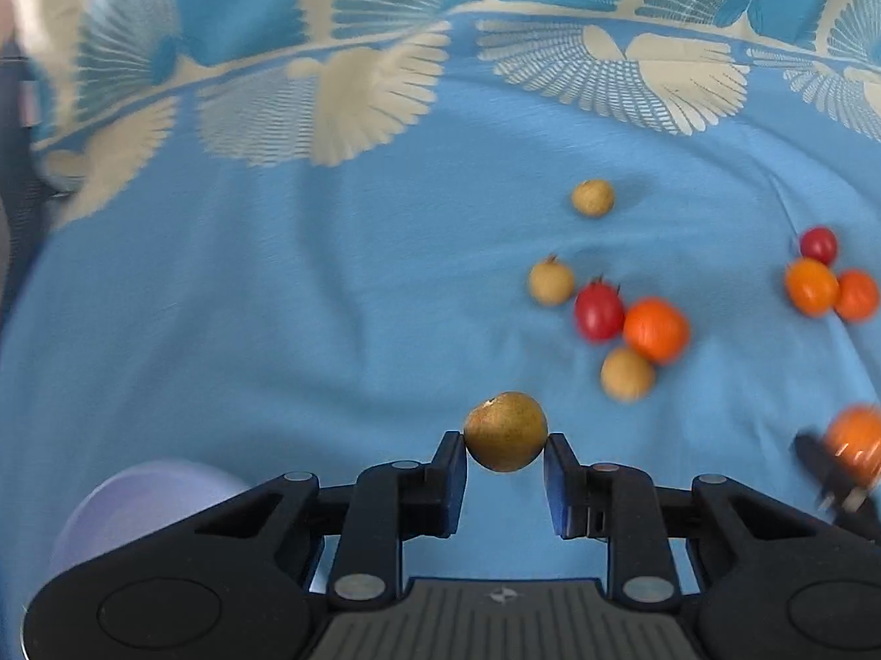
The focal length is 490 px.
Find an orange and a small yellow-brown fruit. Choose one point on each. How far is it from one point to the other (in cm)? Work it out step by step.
Orange: at (654, 329), depth ≈ 25.0 cm
Small yellow-brown fruit: at (504, 433), depth ≈ 12.7 cm
Gap across the image ≈ 8.2 cm
Depth gap = 25.0 − 12.7 = 12.3 cm
Total distance = √(gap across the image² + depth gap²) = √(8.2² + 12.3²) = 14.8 cm
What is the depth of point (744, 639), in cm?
4.8
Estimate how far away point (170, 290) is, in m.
0.281
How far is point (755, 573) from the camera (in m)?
0.060
